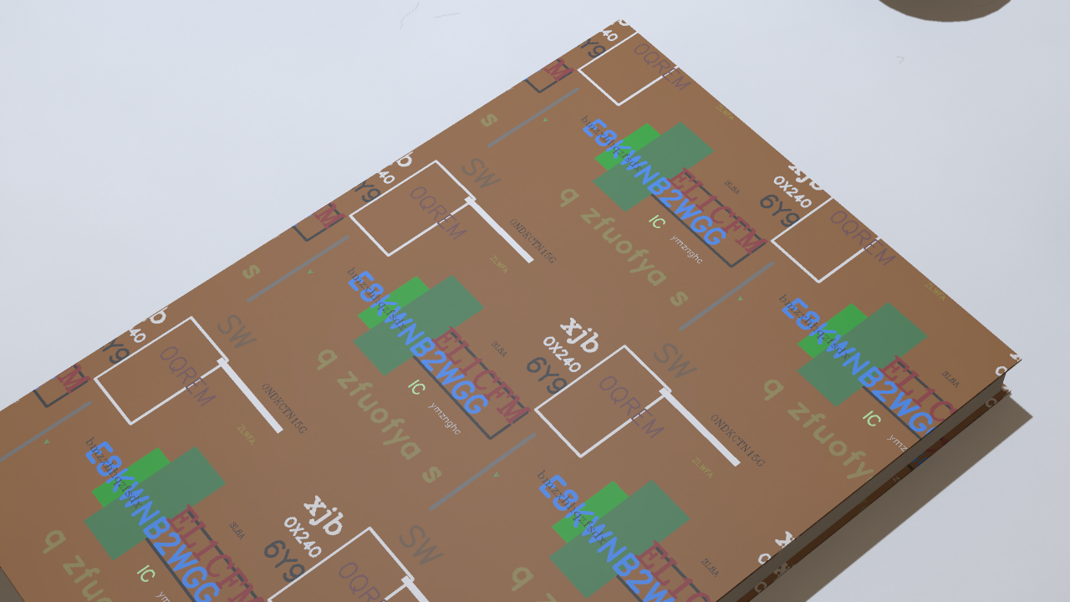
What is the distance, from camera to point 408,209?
42.2 centimetres

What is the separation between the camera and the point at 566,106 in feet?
1.438

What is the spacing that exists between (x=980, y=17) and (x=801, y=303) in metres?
0.117

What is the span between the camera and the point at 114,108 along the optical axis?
465 millimetres

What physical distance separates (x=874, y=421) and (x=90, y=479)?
17.2cm

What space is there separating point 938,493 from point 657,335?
0.072 metres

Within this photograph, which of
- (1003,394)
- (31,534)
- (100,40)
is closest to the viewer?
(31,534)

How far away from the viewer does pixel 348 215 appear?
1.385 ft

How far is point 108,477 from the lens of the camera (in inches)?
15.11

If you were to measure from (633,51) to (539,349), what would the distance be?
0.306 feet

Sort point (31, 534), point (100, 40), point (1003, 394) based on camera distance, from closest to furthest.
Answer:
point (31, 534)
point (1003, 394)
point (100, 40)

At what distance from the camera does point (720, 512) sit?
1.220 ft

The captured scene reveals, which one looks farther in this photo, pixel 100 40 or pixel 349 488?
pixel 100 40

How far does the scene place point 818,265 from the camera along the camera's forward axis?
0.407 metres

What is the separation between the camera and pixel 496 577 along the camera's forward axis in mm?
366

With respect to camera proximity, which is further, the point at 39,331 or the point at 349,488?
the point at 39,331

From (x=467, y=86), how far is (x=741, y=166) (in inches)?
3.22

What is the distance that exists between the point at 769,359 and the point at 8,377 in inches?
7.09

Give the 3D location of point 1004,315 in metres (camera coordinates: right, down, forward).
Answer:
(0.111, 0.003, 0.414)

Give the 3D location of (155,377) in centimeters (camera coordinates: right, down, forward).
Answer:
(-8.6, 1.7, 39.8)

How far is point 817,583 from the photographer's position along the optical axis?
37.7 cm

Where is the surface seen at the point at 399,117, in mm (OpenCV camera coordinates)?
(-36, -48, 458)
